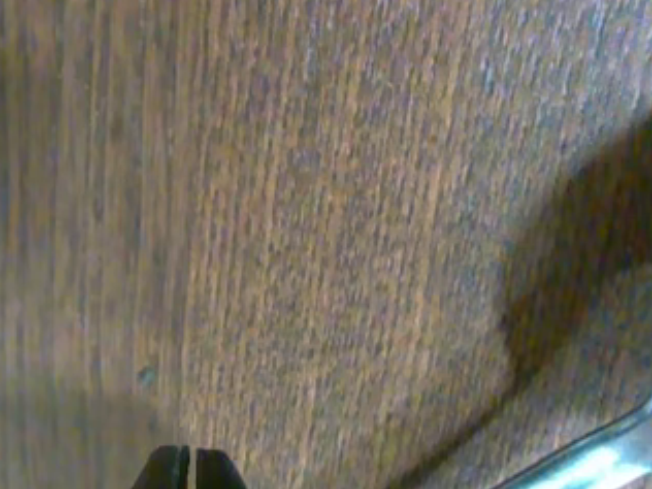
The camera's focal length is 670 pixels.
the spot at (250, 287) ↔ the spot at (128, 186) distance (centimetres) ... 2.5
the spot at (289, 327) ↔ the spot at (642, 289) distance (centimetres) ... 4.8
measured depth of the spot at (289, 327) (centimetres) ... 10.6
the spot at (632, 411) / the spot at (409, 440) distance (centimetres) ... 3.0
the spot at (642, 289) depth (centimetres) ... 10.0
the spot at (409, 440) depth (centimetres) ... 10.8
